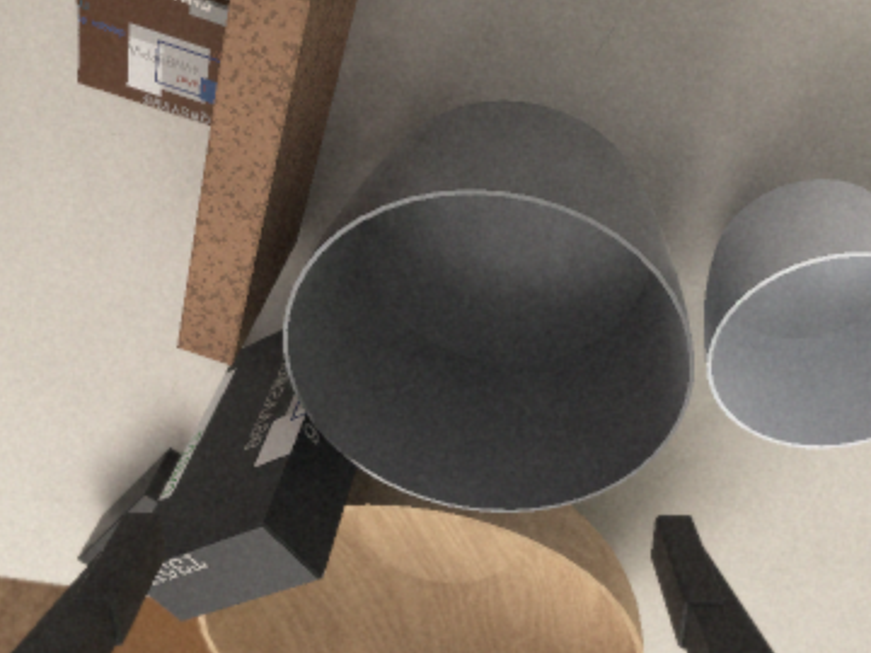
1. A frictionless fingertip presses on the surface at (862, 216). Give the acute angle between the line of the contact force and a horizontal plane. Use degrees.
5
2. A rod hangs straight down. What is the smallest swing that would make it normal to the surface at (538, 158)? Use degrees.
85
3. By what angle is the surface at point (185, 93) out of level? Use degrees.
0
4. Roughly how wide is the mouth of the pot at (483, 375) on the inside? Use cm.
10.7
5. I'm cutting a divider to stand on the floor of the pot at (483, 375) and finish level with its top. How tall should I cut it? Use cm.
6.3
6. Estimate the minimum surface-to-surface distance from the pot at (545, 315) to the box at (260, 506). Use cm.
0.5
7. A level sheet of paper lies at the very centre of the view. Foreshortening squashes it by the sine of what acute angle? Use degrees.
52
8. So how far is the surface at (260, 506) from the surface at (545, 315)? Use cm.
11.7
